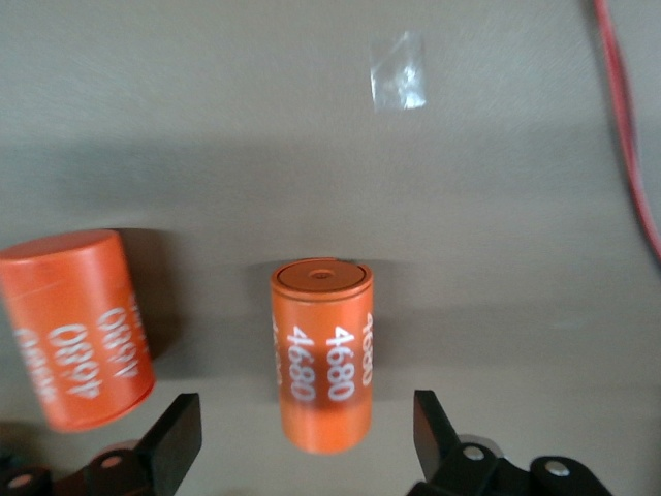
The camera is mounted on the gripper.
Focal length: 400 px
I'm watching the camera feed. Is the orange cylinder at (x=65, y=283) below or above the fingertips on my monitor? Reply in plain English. The orange cylinder at (x=65, y=283) appears above the fingertips in the image.
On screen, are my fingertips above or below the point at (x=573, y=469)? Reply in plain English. The fingertips appear above the point at (x=573, y=469) in the picture.
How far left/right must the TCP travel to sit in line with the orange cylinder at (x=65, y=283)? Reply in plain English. The TCP must translate sideways to align with the orange cylinder at (x=65, y=283), by 99 mm to the left.
